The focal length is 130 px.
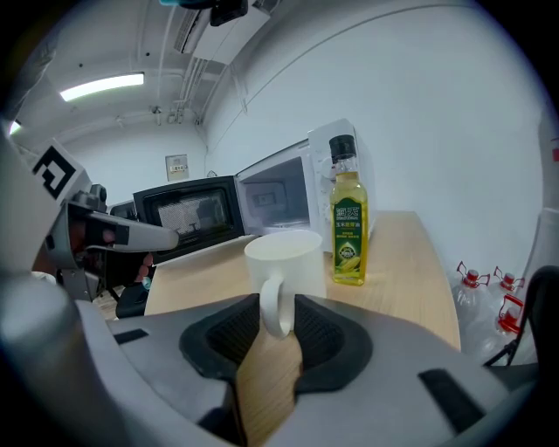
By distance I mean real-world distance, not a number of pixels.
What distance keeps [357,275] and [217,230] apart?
445 millimetres

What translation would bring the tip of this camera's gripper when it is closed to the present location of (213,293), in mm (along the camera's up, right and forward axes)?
(-59, -105, 90)

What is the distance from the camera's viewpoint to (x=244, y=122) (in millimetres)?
1327

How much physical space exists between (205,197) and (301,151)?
0.348 metres

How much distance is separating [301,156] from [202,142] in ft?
10.379

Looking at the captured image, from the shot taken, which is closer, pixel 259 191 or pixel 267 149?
pixel 259 191

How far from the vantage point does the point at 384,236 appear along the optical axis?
305 millimetres

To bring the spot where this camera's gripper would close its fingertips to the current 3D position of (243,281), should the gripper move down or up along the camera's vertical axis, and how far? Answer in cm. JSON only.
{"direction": "down", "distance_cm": 4.4}

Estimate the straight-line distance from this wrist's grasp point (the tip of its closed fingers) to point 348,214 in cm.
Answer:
12.1

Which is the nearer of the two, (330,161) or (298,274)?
(298,274)

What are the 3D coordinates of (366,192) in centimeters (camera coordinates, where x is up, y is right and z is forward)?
(4.3, 10.5, 14.1)

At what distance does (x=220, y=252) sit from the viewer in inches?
15.87

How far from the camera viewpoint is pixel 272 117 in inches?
40.76

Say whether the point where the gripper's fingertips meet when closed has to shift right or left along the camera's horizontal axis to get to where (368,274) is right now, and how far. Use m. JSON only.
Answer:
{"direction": "right", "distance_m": 0.145}

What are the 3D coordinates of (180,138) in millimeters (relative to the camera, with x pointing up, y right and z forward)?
(1840, -2034, 2020)

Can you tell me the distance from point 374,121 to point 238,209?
2.893 feet

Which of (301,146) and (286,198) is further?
(286,198)

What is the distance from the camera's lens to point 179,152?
6.812ft

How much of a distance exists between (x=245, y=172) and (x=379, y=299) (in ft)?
1.513

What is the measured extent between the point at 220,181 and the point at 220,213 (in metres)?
0.116

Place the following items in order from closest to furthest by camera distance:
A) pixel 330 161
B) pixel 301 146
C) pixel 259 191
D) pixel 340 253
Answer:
1. pixel 340 253
2. pixel 330 161
3. pixel 301 146
4. pixel 259 191

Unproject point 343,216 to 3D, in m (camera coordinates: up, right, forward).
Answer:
(0.013, 0.078, 0.152)

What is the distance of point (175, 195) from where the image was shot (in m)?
0.352

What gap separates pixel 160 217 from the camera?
1.094ft

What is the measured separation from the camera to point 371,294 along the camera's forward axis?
0.137 meters

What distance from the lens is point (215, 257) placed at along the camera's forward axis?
37.4 centimetres

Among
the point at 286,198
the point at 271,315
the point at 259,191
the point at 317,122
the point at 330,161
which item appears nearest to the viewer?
the point at 271,315
